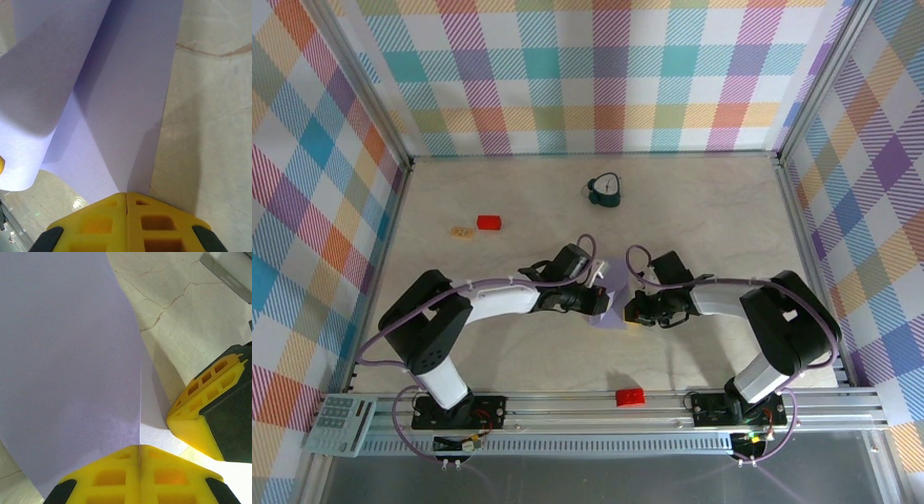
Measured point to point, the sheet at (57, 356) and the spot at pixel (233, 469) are 7.1 inches apart.
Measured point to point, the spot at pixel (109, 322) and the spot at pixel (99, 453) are 3.1 inches apart.
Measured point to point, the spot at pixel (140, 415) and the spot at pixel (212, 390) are 1.9 inches apart.
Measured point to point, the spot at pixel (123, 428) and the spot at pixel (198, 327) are 3.9 inches apart.
